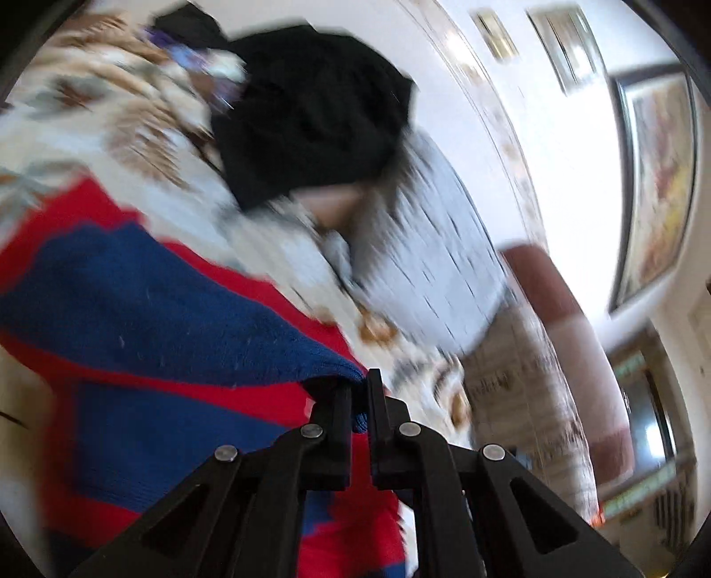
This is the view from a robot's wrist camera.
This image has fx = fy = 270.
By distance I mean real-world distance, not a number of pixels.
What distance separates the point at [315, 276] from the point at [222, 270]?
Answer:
7.2 inches
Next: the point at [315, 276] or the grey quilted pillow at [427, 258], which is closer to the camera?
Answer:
The point at [315, 276]
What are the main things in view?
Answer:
Red and blue cloth, black cloth, pillows, patterned cover, framed pictures, gripper
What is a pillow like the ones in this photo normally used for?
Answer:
It is normally used to support the head or back while resting.
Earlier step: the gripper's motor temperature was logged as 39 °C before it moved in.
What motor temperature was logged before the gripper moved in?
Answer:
The logged motor temperature was 39 °C.
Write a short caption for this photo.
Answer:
A black gripper reaches over red and blue fabric in a furnished room.
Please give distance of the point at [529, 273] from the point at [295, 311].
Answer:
37.6 inches
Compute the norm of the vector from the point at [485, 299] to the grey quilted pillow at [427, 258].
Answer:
13.8 inches
